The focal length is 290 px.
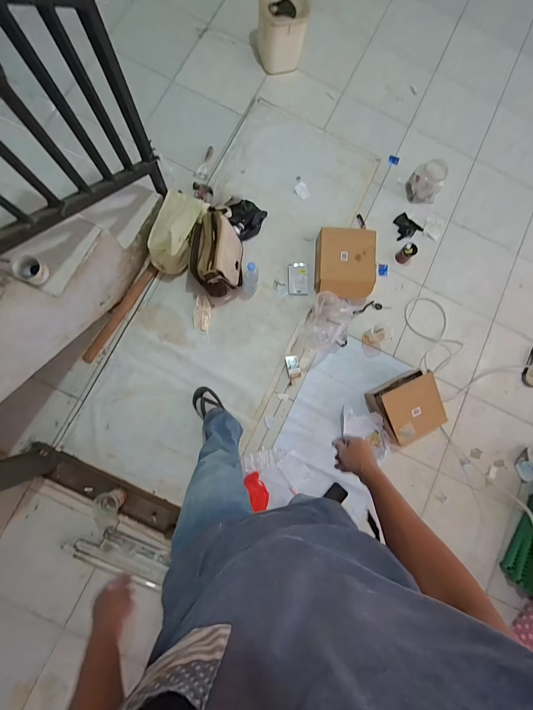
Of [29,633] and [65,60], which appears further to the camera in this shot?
[29,633]

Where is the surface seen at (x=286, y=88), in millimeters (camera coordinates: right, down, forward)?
(102, -1382, 1523)

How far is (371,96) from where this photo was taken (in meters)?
1.58

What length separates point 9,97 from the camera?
0.63 metres

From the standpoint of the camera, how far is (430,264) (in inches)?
57.84

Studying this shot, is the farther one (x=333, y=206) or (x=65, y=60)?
(x=333, y=206)

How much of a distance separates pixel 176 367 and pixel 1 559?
1.00 metres

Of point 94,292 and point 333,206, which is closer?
point 94,292

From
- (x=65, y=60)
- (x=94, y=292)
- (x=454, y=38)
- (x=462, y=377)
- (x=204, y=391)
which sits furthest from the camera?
(x=454, y=38)

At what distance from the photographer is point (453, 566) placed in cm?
36.8

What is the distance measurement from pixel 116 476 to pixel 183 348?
0.60 meters

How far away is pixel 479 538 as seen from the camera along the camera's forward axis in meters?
1.34

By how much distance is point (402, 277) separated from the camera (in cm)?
145.9

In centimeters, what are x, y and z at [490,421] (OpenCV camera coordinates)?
(107.9, 32.3, 141.9)

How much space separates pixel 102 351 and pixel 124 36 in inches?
59.15

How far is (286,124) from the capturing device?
1.52 meters

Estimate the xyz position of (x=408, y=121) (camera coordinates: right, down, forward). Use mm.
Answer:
(756, -1249, 1570)

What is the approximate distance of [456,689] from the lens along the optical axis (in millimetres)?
174

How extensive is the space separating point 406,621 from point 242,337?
45.22 inches

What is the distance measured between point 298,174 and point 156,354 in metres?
1.14

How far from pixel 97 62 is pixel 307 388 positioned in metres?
1.25

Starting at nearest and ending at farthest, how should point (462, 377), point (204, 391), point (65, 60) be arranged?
point (65, 60)
point (204, 391)
point (462, 377)

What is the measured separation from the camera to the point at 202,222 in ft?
4.00
